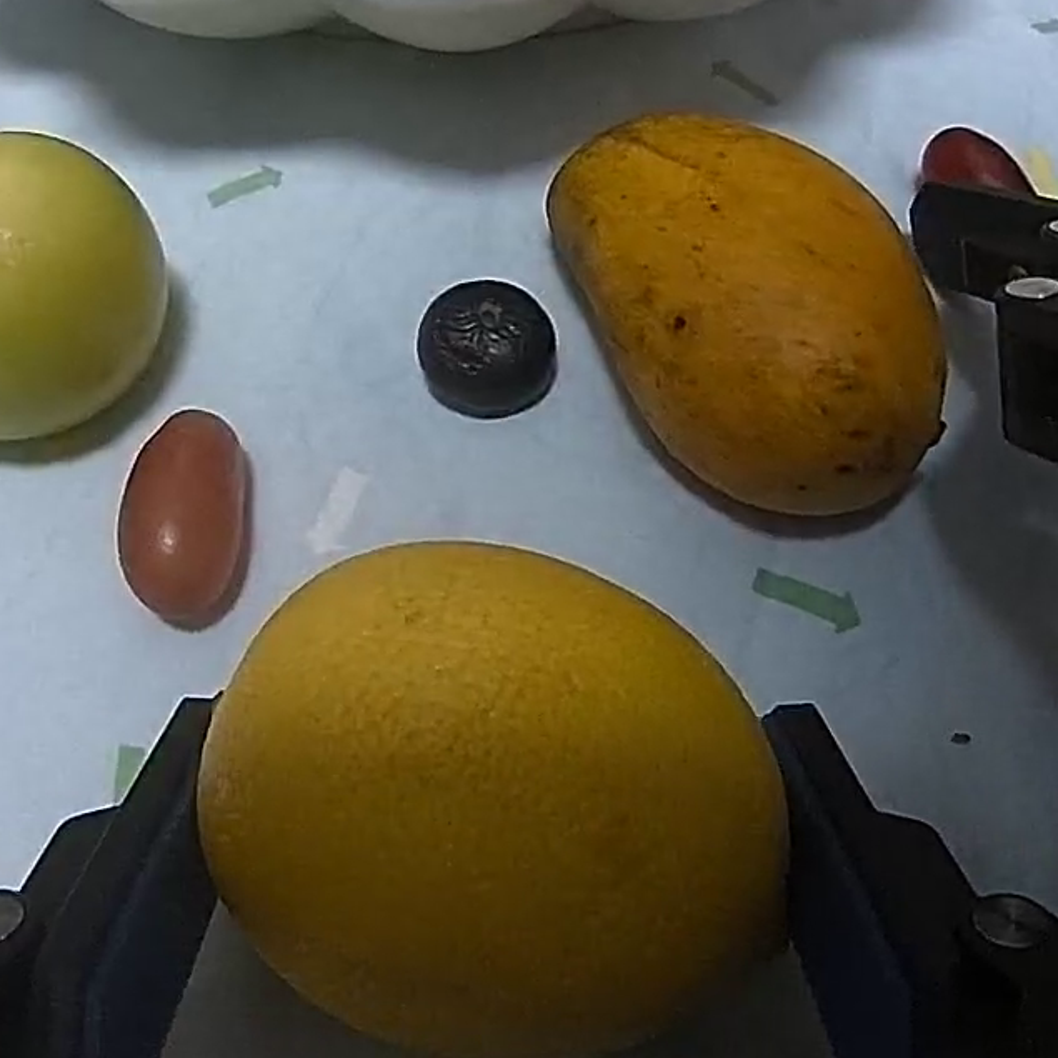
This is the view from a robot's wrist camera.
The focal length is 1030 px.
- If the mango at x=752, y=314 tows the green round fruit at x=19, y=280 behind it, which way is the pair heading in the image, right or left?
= right
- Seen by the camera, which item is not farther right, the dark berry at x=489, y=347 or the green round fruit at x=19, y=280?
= the green round fruit
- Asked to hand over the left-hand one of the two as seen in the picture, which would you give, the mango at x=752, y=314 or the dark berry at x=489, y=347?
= the dark berry
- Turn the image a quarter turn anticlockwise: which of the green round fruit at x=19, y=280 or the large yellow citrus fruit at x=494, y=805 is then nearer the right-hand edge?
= the large yellow citrus fruit
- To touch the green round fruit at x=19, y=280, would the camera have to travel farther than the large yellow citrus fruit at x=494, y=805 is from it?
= yes
